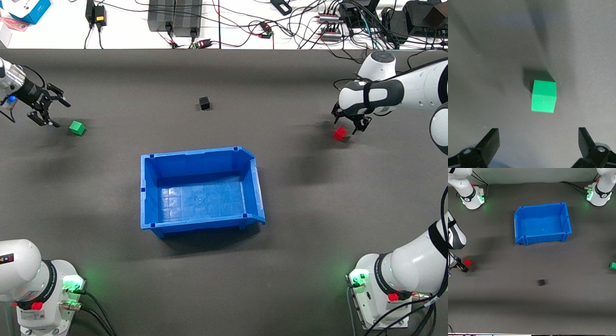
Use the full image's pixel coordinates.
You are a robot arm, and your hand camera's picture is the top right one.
### In the gripper's frame, where vertically is the green cube at [543, 96] compared with the gripper's line of pointing? (in cm)
4.5 centimetres up

### How far is the green cube at [543, 96] beyond where the jaws currently end, along the gripper axis? (in cm)
3.0 centimetres

